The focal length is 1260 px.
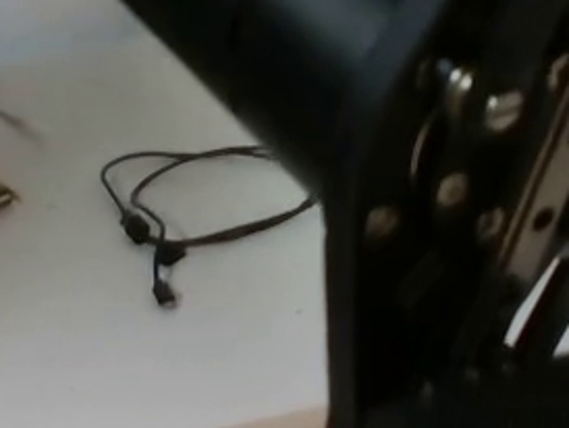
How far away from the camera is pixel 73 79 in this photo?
1080mm

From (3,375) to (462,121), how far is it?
566 mm

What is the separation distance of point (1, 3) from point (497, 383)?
950 mm

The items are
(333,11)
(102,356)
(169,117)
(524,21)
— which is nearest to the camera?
(524,21)

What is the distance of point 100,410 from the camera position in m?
0.66

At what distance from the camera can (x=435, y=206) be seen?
18.6 cm

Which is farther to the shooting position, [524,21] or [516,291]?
[516,291]

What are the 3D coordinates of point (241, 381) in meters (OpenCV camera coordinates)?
(-0.023, 0.089, 0.667)

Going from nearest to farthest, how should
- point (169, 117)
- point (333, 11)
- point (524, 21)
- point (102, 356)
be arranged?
point (524, 21)
point (333, 11)
point (102, 356)
point (169, 117)

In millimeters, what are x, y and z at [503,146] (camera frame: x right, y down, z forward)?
(32, -10, 184)

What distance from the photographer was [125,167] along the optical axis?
35.87 inches

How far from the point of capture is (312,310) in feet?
2.35

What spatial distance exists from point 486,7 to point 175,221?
66.9 centimetres

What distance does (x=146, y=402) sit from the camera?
0.67 metres

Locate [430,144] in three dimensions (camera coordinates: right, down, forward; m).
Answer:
(0.021, -0.010, 0.181)

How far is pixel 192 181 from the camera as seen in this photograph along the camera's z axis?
87.9 cm

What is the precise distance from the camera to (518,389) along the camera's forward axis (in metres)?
0.20

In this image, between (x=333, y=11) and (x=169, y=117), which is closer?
(x=333, y=11)

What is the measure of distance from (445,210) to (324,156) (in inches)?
0.79

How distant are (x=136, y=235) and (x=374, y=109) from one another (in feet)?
2.11

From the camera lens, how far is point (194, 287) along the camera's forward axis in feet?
2.48

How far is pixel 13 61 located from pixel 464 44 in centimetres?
97.6

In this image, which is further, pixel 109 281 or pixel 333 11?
pixel 109 281
